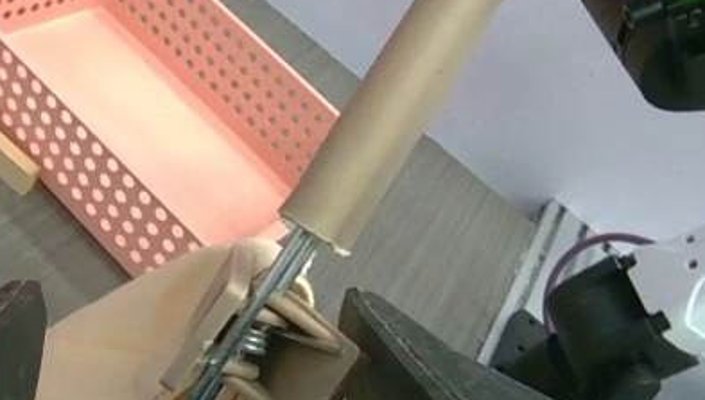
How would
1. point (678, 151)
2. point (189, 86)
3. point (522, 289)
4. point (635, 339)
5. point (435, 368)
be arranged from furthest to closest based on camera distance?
point (678, 151) > point (522, 289) > point (189, 86) > point (635, 339) > point (435, 368)

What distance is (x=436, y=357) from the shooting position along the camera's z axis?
4.25 inches

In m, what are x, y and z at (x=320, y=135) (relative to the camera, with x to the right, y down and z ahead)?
(-0.028, -0.051, 0.629)

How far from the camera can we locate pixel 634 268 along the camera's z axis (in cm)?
55.0

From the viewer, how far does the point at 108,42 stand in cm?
65.2

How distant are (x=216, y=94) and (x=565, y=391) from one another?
35.5cm

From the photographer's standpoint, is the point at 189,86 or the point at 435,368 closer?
the point at 435,368

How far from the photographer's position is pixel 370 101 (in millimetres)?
127

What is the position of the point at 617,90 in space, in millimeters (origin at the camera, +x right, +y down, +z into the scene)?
(251, -106, 818)

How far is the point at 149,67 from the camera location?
662 mm

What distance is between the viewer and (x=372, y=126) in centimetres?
12.6

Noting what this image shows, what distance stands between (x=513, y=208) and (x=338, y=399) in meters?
0.74

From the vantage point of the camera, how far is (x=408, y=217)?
73.3 centimetres

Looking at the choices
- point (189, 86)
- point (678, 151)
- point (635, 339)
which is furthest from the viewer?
point (678, 151)

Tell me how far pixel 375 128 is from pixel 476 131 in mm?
775

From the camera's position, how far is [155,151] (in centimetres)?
59.8

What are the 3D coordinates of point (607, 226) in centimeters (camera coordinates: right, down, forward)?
(26.3, 2.9, 89.0)

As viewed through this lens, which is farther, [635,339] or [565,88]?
[565,88]

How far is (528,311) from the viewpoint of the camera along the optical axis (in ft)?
2.38

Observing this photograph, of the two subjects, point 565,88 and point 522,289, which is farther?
point 565,88

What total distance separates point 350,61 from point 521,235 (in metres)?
0.27

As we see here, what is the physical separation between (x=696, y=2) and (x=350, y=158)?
237 millimetres

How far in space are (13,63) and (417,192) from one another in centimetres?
41.2
